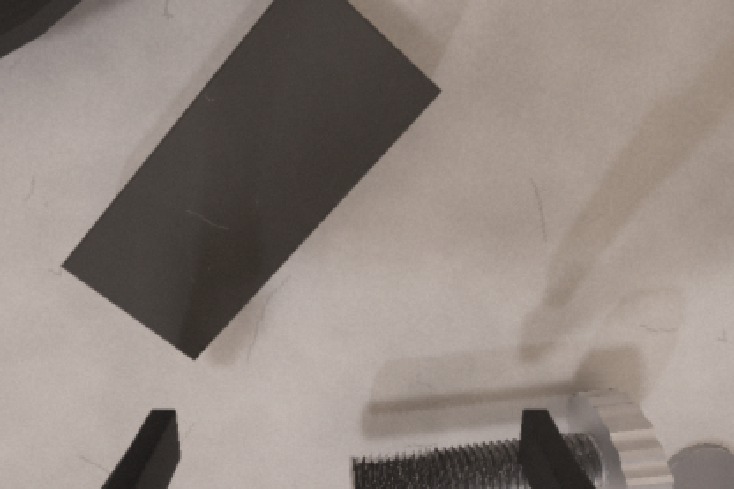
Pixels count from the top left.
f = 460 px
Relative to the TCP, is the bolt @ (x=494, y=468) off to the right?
yes
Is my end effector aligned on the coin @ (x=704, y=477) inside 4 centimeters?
no
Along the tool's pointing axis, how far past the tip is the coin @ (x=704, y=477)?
roughly 2.1 centimeters
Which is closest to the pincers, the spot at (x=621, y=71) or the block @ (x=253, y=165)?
the block @ (x=253, y=165)
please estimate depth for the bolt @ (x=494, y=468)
roughly 10.6 centimeters
